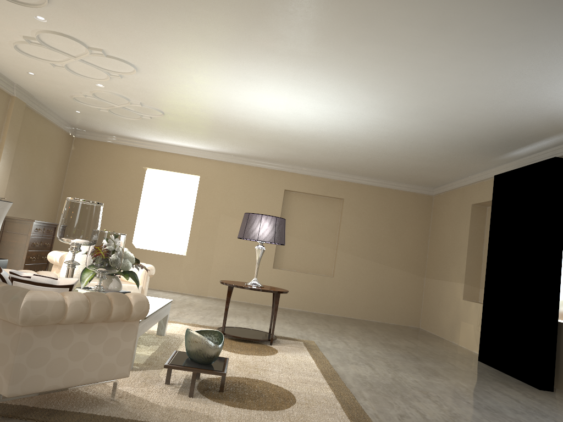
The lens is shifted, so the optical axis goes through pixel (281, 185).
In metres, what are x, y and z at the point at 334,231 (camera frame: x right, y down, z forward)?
(0.91, 0.80, 8.35)

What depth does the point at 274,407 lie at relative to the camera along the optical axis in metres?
2.64

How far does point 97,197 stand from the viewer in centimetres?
801

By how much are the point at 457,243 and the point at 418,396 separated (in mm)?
4099

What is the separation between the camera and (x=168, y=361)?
106 inches

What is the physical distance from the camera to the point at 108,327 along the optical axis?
85.8 inches

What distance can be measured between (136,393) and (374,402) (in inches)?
58.9

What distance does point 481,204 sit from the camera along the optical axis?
6785mm

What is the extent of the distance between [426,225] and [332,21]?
5871mm

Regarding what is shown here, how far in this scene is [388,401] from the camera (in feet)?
10.4

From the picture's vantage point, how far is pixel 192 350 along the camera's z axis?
274cm

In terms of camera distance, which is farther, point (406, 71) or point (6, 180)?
point (6, 180)

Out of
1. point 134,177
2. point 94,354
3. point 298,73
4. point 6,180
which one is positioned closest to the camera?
point 94,354

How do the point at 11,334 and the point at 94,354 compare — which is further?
the point at 94,354

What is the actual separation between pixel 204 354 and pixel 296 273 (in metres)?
5.45

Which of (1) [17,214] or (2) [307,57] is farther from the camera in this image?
(1) [17,214]

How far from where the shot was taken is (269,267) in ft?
26.4

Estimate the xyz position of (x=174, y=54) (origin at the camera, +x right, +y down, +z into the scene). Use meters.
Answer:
(-0.91, -1.11, 4.13)

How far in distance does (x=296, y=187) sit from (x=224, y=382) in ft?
18.4

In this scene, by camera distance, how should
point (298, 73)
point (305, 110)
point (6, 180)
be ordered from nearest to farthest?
point (298, 73), point (305, 110), point (6, 180)

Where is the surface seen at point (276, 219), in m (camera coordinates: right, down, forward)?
(-0.05, 0.33, 4.64)

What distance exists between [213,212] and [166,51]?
4310mm

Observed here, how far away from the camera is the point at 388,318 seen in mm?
8074
